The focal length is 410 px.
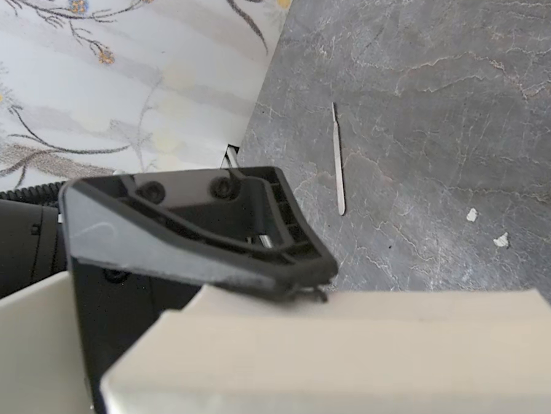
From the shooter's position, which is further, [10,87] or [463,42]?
[10,87]

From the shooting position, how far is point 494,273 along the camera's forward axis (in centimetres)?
24.1

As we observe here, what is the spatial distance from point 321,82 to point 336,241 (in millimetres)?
181

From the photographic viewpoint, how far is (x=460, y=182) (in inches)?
10.89

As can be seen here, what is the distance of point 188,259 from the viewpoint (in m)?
0.10

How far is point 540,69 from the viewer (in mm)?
233

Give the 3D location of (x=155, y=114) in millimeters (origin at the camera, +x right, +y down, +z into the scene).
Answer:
(-165, -124, 658)

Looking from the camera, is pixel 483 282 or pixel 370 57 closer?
pixel 483 282

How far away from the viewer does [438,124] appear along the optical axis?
305 millimetres

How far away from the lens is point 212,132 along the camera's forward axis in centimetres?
68.5

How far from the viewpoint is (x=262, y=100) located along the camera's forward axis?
633mm

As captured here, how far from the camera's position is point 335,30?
472 millimetres

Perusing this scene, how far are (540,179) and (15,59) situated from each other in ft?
2.04

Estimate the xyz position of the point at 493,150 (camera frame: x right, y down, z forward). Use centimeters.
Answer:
(14.5, -3.5, 25.5)

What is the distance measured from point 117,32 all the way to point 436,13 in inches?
17.14

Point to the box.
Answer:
(370,373)

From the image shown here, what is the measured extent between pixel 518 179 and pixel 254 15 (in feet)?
1.57

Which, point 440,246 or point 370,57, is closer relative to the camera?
point 440,246
